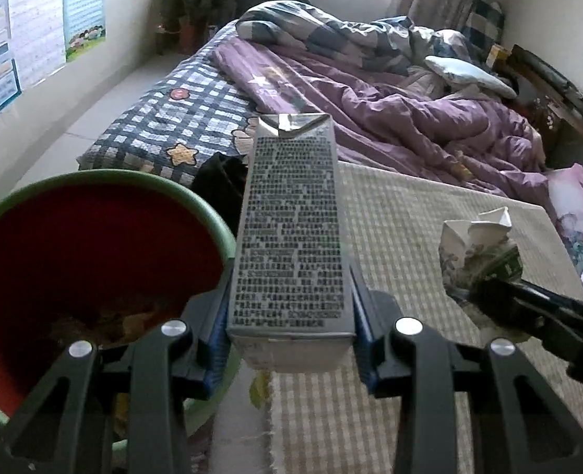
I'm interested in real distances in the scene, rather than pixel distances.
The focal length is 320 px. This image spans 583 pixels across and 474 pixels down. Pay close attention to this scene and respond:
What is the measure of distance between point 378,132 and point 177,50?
6.966 ft

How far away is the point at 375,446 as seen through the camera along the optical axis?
0.198 meters

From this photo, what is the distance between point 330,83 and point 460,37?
962 mm

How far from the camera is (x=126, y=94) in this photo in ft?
5.688

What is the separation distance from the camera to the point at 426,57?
54.40 inches

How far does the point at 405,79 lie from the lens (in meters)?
1.362

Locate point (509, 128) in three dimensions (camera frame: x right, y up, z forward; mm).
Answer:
(952, 431, 1106)

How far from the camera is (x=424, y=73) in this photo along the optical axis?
1351 millimetres

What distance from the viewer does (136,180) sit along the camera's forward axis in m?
0.244

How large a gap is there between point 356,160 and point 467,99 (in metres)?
0.709

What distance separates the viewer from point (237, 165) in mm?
717

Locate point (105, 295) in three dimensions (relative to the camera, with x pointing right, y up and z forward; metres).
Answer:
(-0.196, -0.069, 0.298)

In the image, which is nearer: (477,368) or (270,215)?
(477,368)

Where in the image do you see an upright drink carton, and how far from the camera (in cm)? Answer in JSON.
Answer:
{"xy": [289, 234], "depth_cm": 10.4}

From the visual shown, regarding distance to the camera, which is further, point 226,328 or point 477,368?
point 226,328

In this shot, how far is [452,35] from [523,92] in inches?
24.66

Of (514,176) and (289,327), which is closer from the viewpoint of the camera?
(289,327)

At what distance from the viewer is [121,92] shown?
5.714 ft
